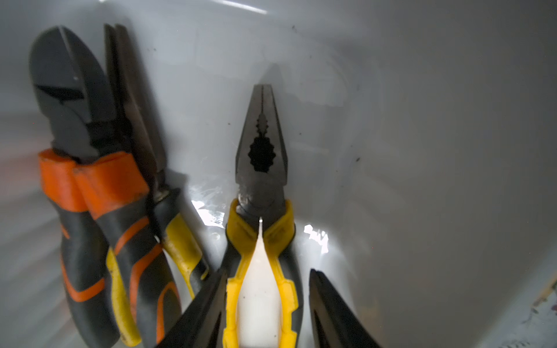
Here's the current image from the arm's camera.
<question>Is pixel 177,206 more remote from the camera than pixel 249,160?</question>
<answer>Yes</answer>
<question>Estimate depth: pixel 208,168. (in inches) Digits only.</question>
<answer>4.0</answer>
<question>Say the depth of pixel 394,29. (in inches) Digits only.</question>
<answer>3.2</answer>
<question>what depth is pixel 238,328 at
(in inches) Digits only.</question>
<answer>5.5</answer>
<question>Depth estimate for pixel 130,142, please. (in inches) Digits only.</question>
<answer>3.3</answer>
